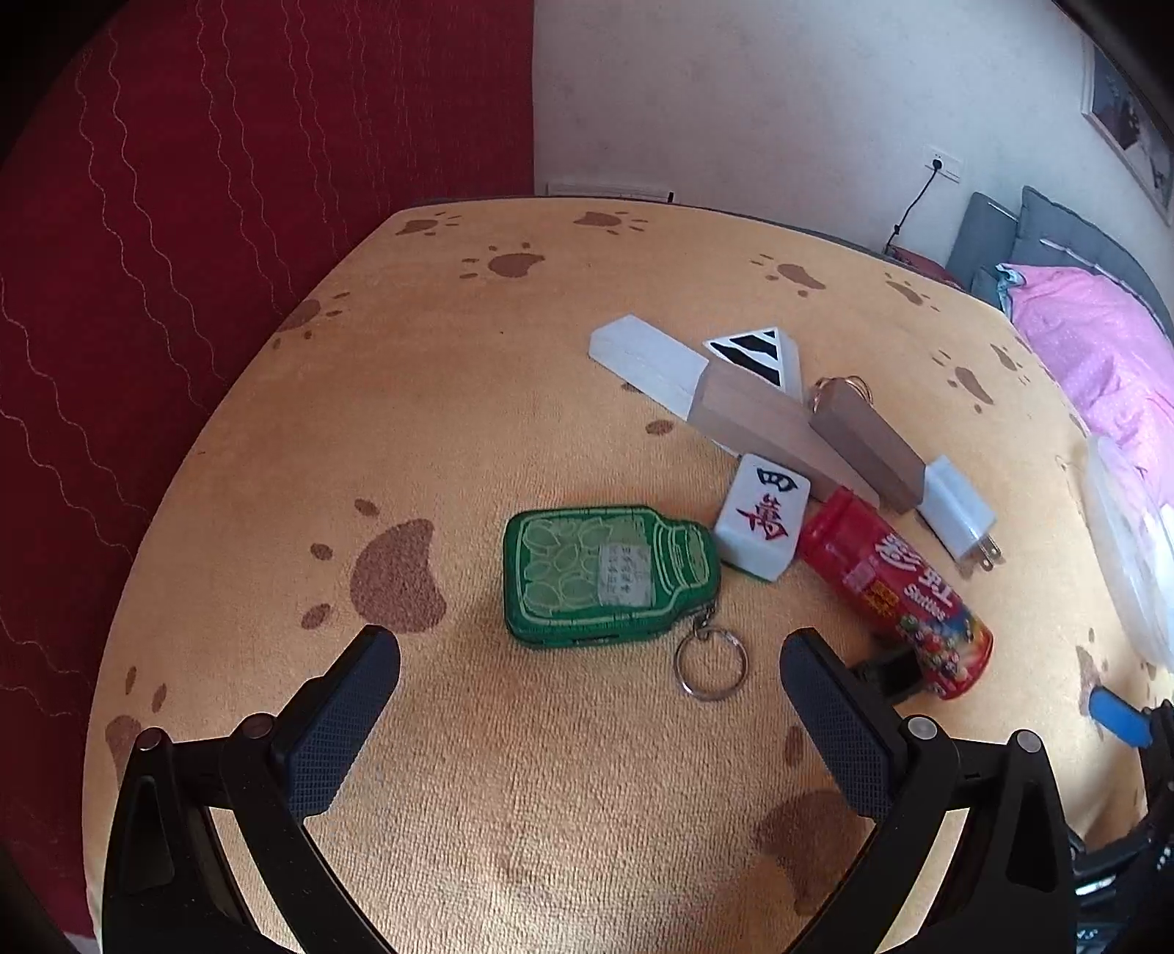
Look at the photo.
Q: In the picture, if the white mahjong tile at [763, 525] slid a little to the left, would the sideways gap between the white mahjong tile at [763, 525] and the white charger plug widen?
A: yes
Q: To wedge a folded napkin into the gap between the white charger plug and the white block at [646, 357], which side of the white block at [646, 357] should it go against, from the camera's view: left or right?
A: right
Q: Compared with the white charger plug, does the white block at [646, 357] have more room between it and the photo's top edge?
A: no
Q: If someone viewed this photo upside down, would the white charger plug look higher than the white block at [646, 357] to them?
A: yes
